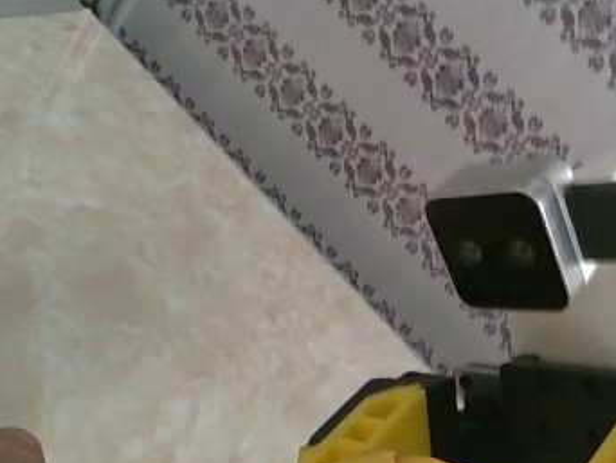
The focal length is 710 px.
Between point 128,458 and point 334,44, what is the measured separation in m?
0.445

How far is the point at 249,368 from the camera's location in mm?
579

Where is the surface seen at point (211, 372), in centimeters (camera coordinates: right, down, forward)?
(-7.3, 10.8, 55.7)

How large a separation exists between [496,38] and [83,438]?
0.474 metres

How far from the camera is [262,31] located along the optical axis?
30.06 inches

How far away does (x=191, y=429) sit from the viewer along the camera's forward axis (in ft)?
1.686

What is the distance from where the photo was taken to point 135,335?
1.776 feet

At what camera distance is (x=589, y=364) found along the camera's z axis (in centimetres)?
21.0

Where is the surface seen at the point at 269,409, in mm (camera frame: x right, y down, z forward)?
(-29, 140, 562)

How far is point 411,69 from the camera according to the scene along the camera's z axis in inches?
27.20

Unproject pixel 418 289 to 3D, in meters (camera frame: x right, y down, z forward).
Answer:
(0.120, 0.062, 0.759)

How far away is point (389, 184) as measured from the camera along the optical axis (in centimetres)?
74.1

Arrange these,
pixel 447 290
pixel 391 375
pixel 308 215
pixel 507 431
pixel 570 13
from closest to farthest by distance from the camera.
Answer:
1. pixel 507 431
2. pixel 570 13
3. pixel 391 375
4. pixel 447 290
5. pixel 308 215

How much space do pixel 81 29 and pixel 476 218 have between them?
65.2 cm

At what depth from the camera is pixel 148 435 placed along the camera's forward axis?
0.492 meters

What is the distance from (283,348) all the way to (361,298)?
13.3 cm

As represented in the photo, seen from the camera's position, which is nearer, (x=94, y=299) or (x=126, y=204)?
(x=94, y=299)

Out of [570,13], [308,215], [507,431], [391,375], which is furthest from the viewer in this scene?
[308,215]

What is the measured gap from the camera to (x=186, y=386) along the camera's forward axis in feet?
1.757

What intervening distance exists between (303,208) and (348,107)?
0.130 metres

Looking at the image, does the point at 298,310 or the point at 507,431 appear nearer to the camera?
the point at 507,431

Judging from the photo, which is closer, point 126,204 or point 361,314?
point 126,204

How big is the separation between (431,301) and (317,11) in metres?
0.324
